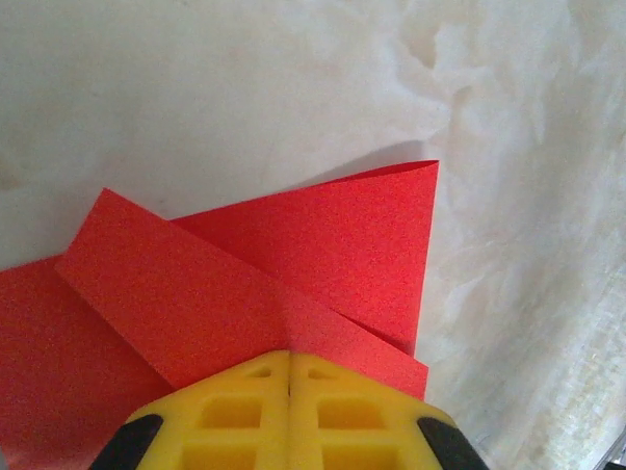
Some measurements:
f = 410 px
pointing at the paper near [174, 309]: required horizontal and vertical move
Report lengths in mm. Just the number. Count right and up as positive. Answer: (-20, 28)
